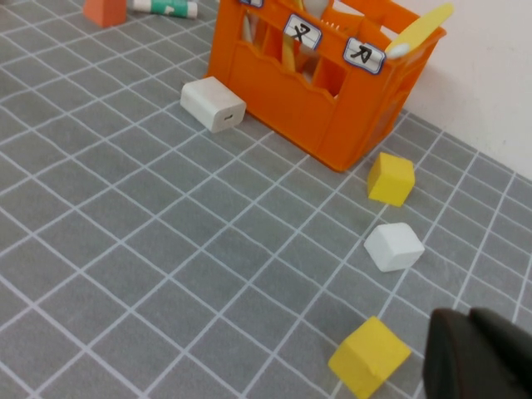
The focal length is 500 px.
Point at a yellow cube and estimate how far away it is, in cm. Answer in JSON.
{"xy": [367, 358], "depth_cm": 33.0}
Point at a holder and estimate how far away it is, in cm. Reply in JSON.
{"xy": [325, 92], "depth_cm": 49.1}
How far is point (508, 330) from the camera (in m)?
0.102
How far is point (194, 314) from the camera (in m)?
0.360
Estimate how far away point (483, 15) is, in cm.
55.8
